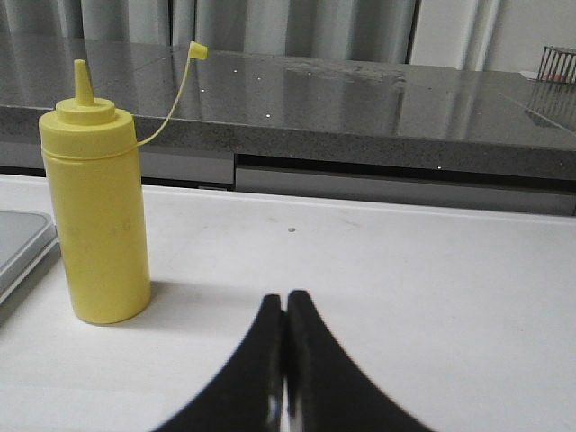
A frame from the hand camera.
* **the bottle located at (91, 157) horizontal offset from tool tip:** left 13.2 centimeters
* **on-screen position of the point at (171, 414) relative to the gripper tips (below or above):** below
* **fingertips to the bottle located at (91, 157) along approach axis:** 18.8 centimeters
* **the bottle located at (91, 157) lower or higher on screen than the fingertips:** higher
